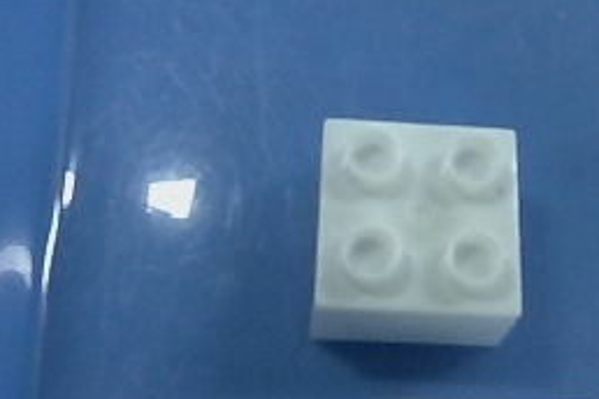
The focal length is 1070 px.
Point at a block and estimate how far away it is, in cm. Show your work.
Location: (419, 200)
Edges: (414, 341), (427, 126)
Apparent span = √((427 - 414)² + (341 - 126)²) = 215 px
Actual span ≈ 3.5 cm
Depth = focal length · actual span / apparent span = 1070 · 3.5 / 215 = 17.4 cm
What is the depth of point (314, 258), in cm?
18.4
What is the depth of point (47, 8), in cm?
19.3
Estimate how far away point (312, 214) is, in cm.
18.8
